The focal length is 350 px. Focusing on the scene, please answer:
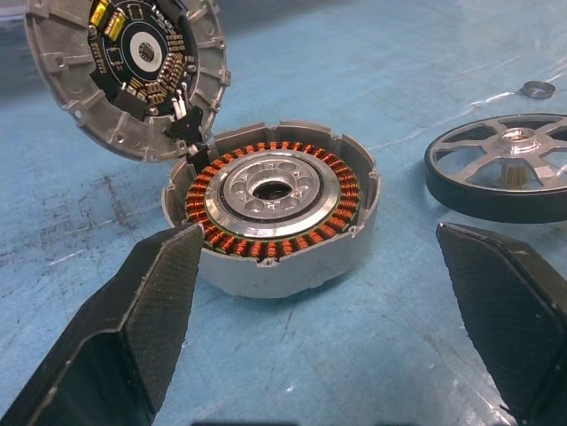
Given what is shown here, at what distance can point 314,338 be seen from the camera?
0.13 m

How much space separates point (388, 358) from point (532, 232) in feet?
0.33

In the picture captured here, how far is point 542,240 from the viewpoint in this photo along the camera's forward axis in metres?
0.16

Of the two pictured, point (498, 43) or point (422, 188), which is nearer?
point (422, 188)

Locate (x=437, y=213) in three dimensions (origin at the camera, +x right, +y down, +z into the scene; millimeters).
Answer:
(77, -1, 176)

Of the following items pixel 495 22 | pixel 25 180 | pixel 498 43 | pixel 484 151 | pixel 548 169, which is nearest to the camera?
pixel 548 169

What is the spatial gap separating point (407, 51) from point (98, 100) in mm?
288

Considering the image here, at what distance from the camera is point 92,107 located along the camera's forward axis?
0.13m

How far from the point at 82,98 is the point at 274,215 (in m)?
0.08

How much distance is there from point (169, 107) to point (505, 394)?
0.521ft

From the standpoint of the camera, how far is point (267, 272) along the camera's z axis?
0.12m

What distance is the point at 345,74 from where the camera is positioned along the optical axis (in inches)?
11.94

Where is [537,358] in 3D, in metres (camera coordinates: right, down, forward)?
(0.047, 0.026, 0.063)

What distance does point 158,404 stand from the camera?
7.1 centimetres

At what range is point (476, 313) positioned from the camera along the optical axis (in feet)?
0.27

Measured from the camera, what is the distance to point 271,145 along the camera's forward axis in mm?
181

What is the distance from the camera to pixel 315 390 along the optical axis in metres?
0.12

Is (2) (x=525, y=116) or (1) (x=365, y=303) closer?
(1) (x=365, y=303)

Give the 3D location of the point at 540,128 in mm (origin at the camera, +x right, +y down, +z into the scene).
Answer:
(128, -44, 173)

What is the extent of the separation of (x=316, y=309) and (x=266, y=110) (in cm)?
17.2

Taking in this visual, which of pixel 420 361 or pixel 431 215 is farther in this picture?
pixel 431 215

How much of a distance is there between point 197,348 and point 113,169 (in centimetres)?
13.9

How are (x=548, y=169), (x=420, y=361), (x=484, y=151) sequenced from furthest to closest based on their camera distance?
1. (x=484, y=151)
2. (x=548, y=169)
3. (x=420, y=361)
